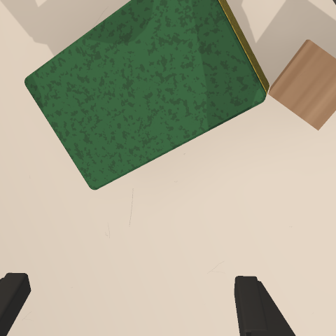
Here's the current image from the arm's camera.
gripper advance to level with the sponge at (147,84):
6.0 cm
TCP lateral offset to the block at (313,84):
6.9 cm to the right
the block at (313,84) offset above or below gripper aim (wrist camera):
5.2 cm up
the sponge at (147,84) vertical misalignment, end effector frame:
5.2 cm up
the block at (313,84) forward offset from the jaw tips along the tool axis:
5.8 cm
